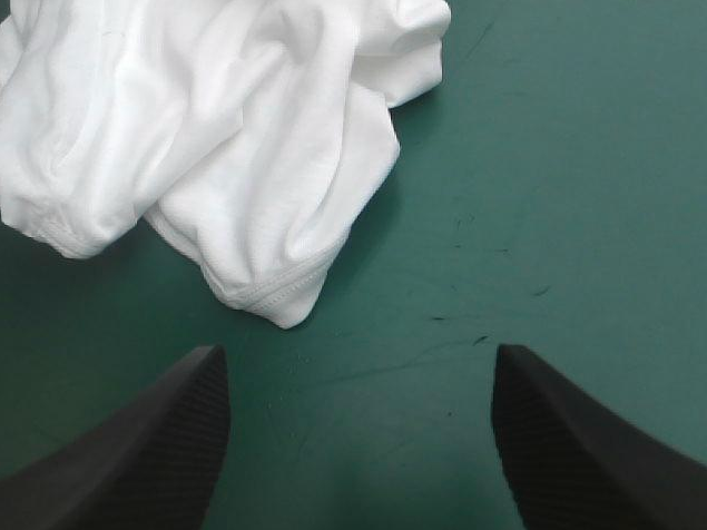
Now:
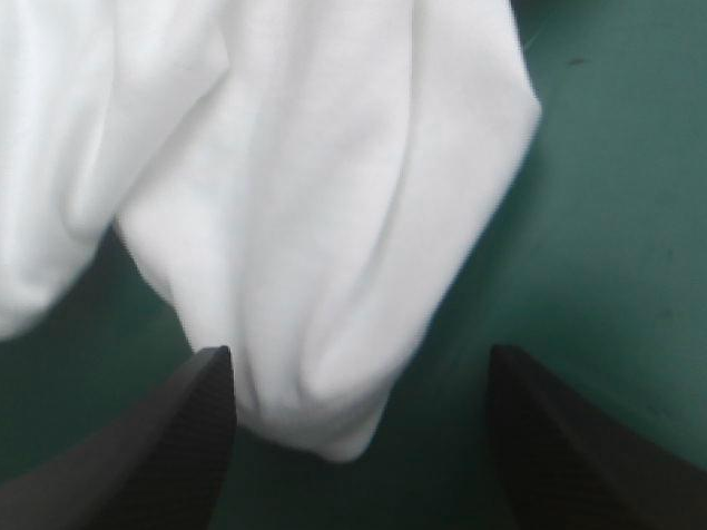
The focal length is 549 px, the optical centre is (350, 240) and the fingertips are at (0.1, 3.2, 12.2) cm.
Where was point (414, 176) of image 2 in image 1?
[342, 172]
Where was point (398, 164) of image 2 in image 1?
[335, 166]
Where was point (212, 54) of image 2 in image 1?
[238, 116]
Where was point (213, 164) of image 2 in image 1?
[226, 173]
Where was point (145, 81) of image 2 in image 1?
[204, 121]
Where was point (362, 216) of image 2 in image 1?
[318, 183]
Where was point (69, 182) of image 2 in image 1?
[141, 173]
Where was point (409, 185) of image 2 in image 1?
[339, 175]
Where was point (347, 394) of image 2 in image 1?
[309, 260]
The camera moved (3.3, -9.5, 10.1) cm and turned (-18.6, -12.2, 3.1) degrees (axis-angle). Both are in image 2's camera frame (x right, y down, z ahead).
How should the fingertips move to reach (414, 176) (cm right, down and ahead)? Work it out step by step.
Match in image 1: (342, 172)
Lens distortion: small
Without the rotation = (342, 172) rotated by (18.6, 12.2, -3.1) degrees = (457, -31)
Disparity in y = -31 - 176 = -207 px
Pixels from centre = -31 - 240 = -271 px
Depth = (focal length × move down - pixels from centre × move ahead) / disparity = (549 × (-9.5) - (-271) × 10.1) / (-207) = (-5215.5 - (-2737.1)) / (-207) = -2478.4 / (-207) = 12.0 cm
Right of the camera = (x - centre x) × depth / focal length = (414 - 350) × 12.0 / 549 = 1.4 cm
Down from the camera = (y - centre y) × depth / focal length = (176 - 240) × 12.0 / 549 = -1.4 cm
From the fingertips = (right, down, depth) - fingertips = (1.4, -1.4, 12.0) - (0.1, 3.2, 12.2) = (1.3, -4.6, -0.2) cm
Between the fingers? no
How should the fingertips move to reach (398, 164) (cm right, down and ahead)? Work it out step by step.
Match in image 1: (335, 166)
Lens distortion: small
Without the rotation = (335, 166) rotated by (18.6, 12.2, -3.1) degrees = (449, -37)
Disparity in y = -37 - 164 = -201 px
Pixels from centre = -37 - 240 = -277 px
Depth = (focal length × move down - pixels from centre × move ahead) / disparity = (549 × (-9.5) - (-277) × 10.1) / (-201) = (-5215.5 - (-2797.7)) / (-201) = -2417.8 / (-201) = 12.0 cm
Right of the camera = (x - centre x) × depth / focal length = (398 - 350) × 12.0 / 549 = 1.0 cm
Down from the camera = (y - centre y) × depth / focal length = (164 - 240) × 12.0 / 549 = -1.7 cm
From the fingertips = (right, down, depth) - fingertips = (1.0, -1.7, 12.0) - (0.1, 3.2, 12.2) = (0.9, -4.9, -0.2) cm
Between the fingers? no
